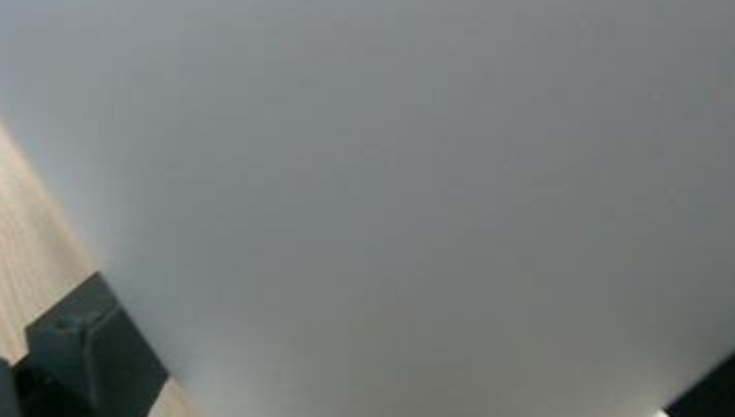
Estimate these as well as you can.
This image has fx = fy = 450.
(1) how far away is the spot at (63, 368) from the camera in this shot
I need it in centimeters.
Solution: About 6.0 centimeters.
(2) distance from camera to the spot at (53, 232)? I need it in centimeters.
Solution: 15.8 centimeters, roughly.
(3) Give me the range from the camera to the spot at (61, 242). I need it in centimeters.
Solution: It's about 15.5 centimeters away.
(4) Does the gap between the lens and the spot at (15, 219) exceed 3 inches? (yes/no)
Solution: yes
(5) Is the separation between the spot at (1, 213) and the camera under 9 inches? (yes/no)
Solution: yes
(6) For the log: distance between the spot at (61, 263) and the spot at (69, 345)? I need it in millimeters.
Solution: approx 106 millimeters
